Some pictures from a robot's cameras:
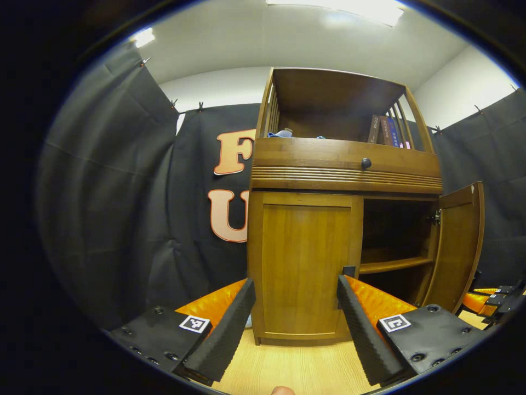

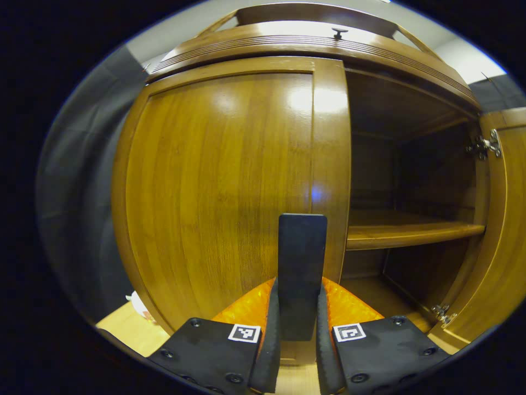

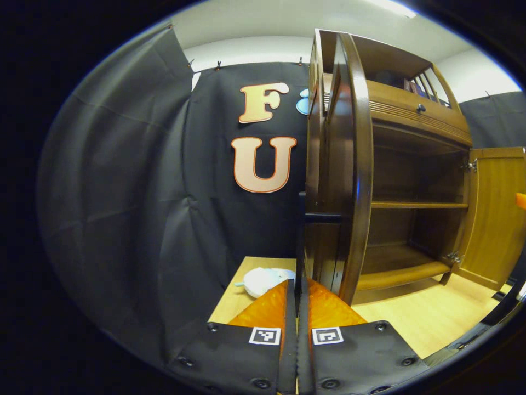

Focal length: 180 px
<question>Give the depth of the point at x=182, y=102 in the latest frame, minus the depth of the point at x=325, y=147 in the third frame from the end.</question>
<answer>370 mm.</answer>
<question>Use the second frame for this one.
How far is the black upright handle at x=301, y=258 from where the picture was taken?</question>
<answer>105 mm.</answer>
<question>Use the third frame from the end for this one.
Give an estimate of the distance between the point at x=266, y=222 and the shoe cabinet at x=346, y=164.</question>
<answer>240 mm.</answer>
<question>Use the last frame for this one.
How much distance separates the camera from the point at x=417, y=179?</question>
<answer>525 mm.</answer>
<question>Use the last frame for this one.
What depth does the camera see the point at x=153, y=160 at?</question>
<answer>677 mm.</answer>
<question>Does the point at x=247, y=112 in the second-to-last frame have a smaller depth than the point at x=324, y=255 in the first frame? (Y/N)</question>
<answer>Y.</answer>
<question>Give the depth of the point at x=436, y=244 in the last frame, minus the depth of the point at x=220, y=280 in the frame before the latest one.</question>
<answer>193 mm.</answer>
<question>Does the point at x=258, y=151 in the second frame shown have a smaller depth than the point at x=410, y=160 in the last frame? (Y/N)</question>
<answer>Y.</answer>
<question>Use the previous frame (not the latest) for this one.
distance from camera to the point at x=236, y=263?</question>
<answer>150 mm.</answer>
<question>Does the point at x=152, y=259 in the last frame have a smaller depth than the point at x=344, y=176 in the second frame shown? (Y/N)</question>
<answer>N.</answer>
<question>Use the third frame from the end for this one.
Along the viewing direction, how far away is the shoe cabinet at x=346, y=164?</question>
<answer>371 mm.</answer>
